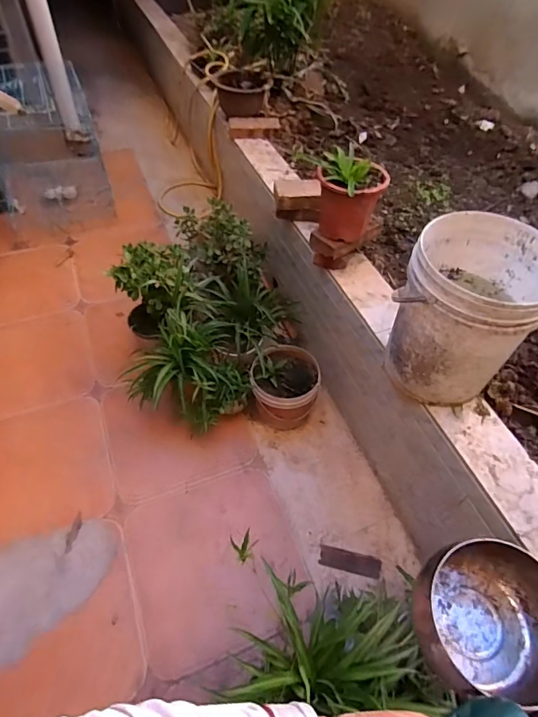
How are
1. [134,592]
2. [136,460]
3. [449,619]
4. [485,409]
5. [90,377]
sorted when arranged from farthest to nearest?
1. [90,377]
2. [136,460]
3. [134,592]
4. [485,409]
5. [449,619]

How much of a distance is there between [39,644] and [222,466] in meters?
0.688

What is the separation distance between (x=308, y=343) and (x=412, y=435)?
725 mm

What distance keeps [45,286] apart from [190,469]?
1189 millimetres

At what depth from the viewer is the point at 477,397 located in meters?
1.102

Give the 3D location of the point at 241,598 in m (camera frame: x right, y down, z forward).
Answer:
(-0.082, 0.706, 1.274)

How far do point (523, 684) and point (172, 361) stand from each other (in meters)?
1.239

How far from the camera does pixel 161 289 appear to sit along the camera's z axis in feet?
5.121

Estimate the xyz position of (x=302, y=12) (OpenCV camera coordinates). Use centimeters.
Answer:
(13.8, -142.0, 177.9)

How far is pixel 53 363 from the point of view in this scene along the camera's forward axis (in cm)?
180.0

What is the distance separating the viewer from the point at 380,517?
1.421 m

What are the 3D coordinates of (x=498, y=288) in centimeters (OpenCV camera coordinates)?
(55.4, -16.9, 105.0)

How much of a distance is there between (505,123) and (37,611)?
9.324 feet

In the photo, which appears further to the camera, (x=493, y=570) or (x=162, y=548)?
(x=162, y=548)

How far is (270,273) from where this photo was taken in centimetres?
192.0

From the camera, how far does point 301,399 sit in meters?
1.463

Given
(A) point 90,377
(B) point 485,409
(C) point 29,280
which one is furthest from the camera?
(C) point 29,280

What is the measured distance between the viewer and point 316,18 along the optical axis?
1.954 m

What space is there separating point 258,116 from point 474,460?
176.4 cm

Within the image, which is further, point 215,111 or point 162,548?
point 215,111

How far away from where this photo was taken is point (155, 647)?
1.224 meters

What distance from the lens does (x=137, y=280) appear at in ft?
4.975
